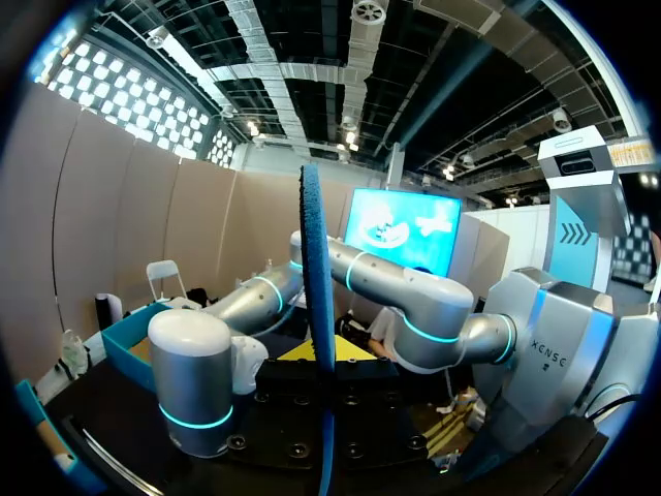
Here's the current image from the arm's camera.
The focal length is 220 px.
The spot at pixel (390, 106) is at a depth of 4.48 m.
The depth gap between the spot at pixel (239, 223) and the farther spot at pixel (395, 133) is 2.79 m.
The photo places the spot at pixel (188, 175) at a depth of 2.05 m.
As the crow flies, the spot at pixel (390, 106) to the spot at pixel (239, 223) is 4.69 m.
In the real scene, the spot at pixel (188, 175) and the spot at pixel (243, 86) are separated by 3.81 m, point to point.
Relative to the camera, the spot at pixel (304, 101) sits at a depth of 4.79 m.
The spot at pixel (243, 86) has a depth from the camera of 3.96 m.
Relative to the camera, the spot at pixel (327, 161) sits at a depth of 7.12 m.
